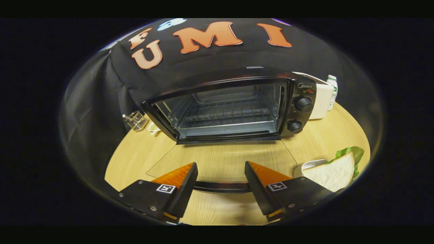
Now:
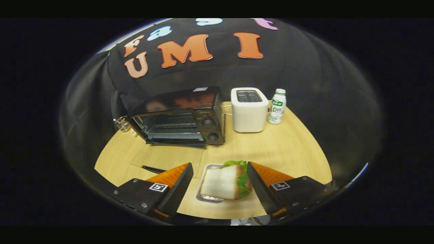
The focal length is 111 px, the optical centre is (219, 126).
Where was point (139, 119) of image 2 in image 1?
[166, 107]
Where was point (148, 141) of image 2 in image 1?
[180, 141]
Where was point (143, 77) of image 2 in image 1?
[156, 67]
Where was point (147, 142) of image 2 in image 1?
[178, 142]
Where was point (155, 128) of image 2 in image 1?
[188, 122]
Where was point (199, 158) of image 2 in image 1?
[275, 157]
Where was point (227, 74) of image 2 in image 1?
[262, 58]
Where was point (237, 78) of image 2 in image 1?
[271, 64]
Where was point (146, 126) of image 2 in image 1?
[176, 119]
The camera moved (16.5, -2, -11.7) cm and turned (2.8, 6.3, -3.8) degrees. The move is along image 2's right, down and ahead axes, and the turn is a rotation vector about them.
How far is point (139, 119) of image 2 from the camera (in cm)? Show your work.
In image 1: (166, 107)
Lens distortion: too large to triangulate
Depth ≈ 38.1 cm
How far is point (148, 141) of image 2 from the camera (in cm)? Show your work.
In image 1: (180, 141)
Lens distortion: too large to triangulate
Depth ≈ 42.3 cm
